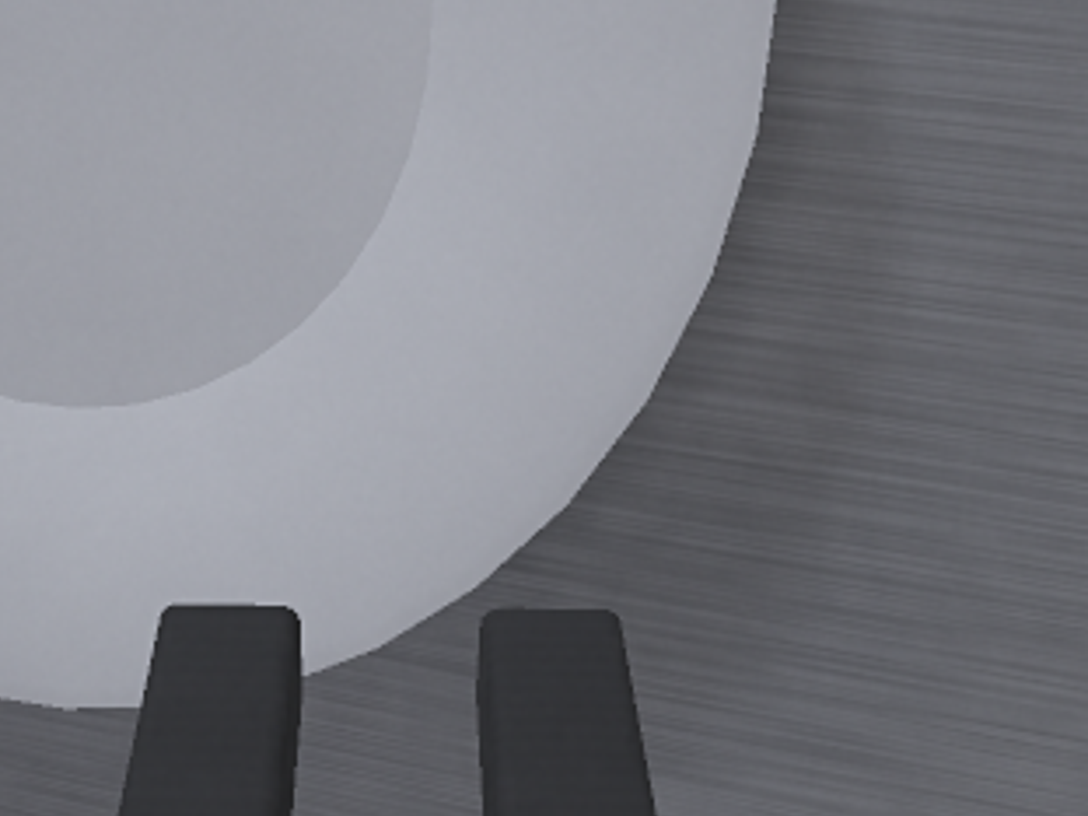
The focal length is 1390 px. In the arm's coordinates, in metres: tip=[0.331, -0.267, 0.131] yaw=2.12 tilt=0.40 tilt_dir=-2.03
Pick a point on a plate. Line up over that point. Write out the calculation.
Plate: pixel (113, 236)
Going straight down, the gripper lands at: (526, 430)
Gap right in the picture ≈ -0.052 m
Gap up in the picture ≈ 0.018 m
Picture right, in the arm's axes = (cos(yaw), sin(yaw)) = (cos(2.12), sin(2.12)) = (-0.522, 0.853)
Picture up, in the arm's axes = (-sin(yaw), cos(yaw)) = (-0.853, -0.522)
Move = gap right × picture right + gap up × picture up = -0.052 × (-0.522, 0.853) + 0.018 × (-0.853, -0.522) = (0.012, -0.054) m
New position = tip + move = (0.331, -0.267) + (0.012, -0.054) = (0.343, -0.321) m
Length of the move = √(0.012² + (-0.054)²) = 0.055 m
Lined up before the move (within 0.02 m)? 0.055 ≥ 0.02, so no
